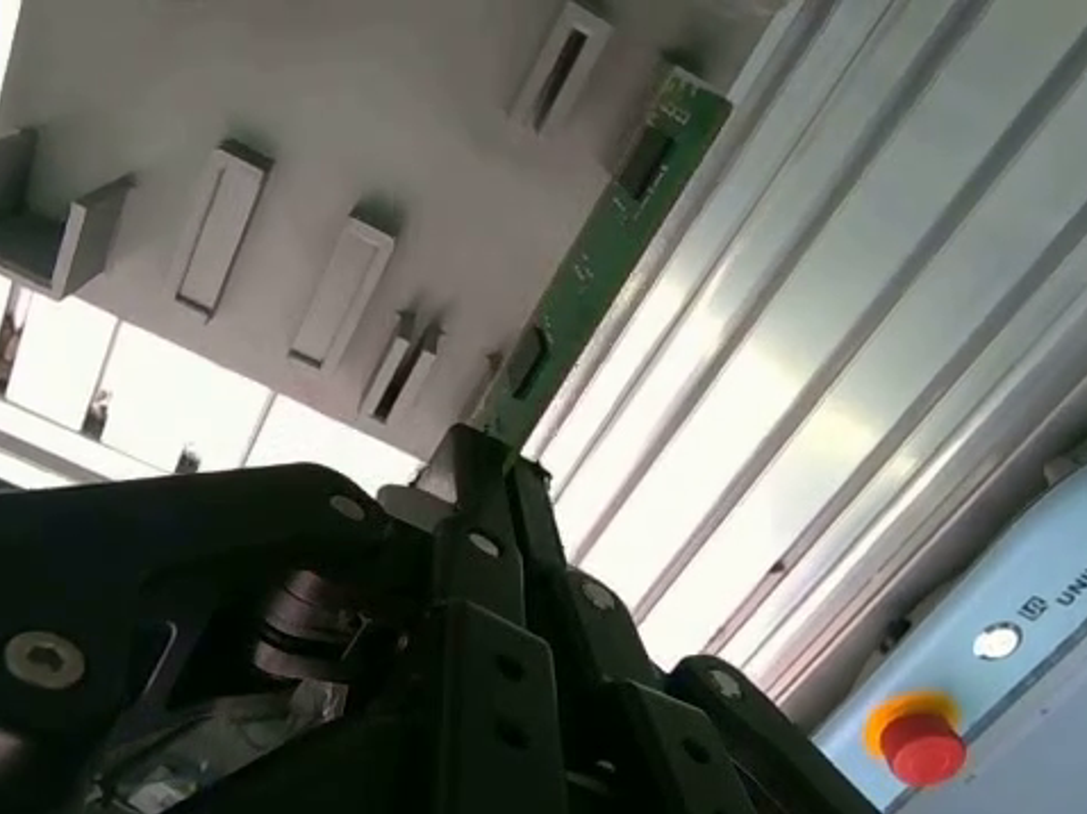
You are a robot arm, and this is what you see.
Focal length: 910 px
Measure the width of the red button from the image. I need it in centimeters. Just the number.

2.7

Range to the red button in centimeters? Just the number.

34.8

